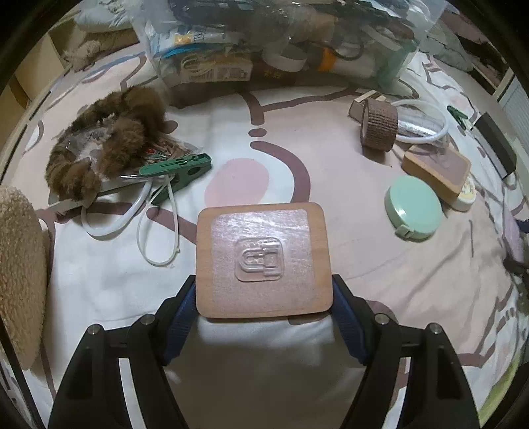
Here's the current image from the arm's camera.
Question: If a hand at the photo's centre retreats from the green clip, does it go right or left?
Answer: Right

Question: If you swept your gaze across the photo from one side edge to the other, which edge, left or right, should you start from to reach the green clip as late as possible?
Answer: Right

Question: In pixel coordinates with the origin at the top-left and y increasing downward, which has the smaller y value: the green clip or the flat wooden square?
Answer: The green clip

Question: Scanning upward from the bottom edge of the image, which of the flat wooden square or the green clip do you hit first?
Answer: The flat wooden square

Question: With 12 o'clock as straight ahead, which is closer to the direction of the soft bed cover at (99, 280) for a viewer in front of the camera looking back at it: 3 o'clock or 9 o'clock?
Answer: 3 o'clock

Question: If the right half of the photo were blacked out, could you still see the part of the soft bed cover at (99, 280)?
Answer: Yes

